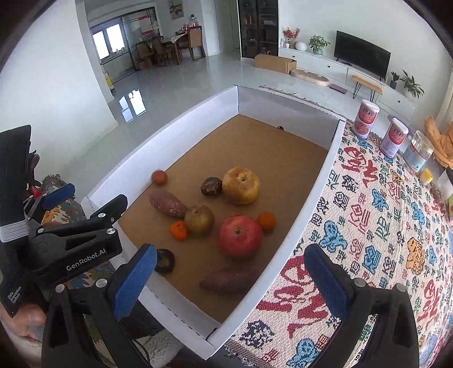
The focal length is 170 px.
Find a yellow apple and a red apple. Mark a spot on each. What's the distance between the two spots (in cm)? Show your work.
Yellow apple: pixel (239, 183), depth ≈ 28.0 cm
Red apple: pixel (241, 234), depth ≈ 22.2 cm
Gap in the image plane ≈ 7.0 cm
Depth gap = 28.0 − 22.2 = 5.8 cm
Straight-line distance = √(gap in the image plane² + depth gap²) = √(7.0² + 5.8²) = 9.1 cm
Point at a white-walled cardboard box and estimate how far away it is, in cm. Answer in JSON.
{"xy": [307, 120], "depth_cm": 36.3}
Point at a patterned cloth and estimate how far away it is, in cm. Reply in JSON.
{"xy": [288, 330], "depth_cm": 19.4}
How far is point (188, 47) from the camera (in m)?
2.730
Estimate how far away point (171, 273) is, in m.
0.250
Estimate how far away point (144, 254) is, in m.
0.091
